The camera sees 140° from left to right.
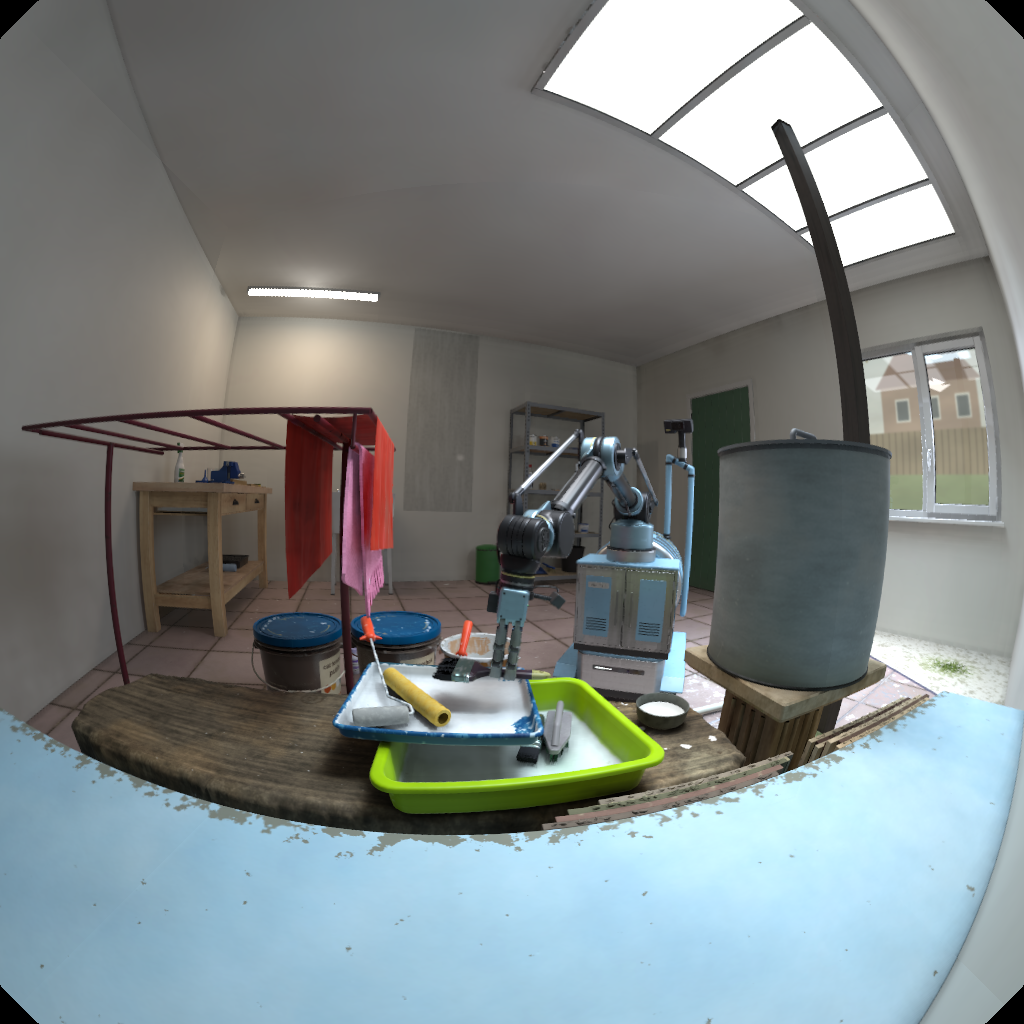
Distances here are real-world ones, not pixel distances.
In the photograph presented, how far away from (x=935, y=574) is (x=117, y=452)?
494.7 cm

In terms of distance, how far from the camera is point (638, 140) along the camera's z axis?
1401 millimetres

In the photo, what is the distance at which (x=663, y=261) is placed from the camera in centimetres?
252.2

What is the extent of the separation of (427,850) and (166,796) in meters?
0.385

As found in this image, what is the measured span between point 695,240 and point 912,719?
2.810 m

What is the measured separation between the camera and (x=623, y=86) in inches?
41.82

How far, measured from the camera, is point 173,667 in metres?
1.437

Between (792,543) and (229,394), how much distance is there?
4.347 metres

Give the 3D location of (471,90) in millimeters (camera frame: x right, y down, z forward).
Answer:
(-174, -1812, 1150)

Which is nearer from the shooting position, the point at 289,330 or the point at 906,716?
the point at 906,716

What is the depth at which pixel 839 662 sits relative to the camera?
2.099 feet

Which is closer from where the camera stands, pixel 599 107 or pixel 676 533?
pixel 599 107

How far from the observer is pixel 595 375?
476.2cm

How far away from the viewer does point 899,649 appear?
1737mm

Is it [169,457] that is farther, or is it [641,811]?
[169,457]

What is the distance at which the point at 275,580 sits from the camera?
3.554 m

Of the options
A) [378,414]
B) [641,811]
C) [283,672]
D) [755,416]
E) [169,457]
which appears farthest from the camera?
[378,414]

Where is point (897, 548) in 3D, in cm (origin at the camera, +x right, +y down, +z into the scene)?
(270.3, 25.6, 206.3)

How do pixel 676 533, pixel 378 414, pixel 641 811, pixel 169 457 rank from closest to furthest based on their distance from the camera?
1. pixel 641 811
2. pixel 169 457
3. pixel 378 414
4. pixel 676 533

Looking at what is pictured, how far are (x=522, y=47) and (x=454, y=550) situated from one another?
13.174ft

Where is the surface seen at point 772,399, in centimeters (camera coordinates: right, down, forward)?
(230.4, -99.5, 313.6)

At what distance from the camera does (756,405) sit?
130.36 inches

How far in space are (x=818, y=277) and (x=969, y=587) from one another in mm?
2432
